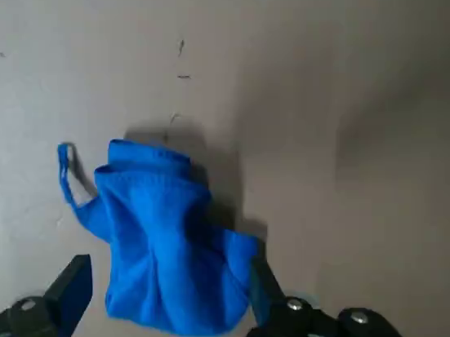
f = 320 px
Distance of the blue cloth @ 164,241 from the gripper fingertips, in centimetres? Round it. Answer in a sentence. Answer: The straight-line distance between the gripper tips and the blue cloth @ 164,241 is 5 centimetres.
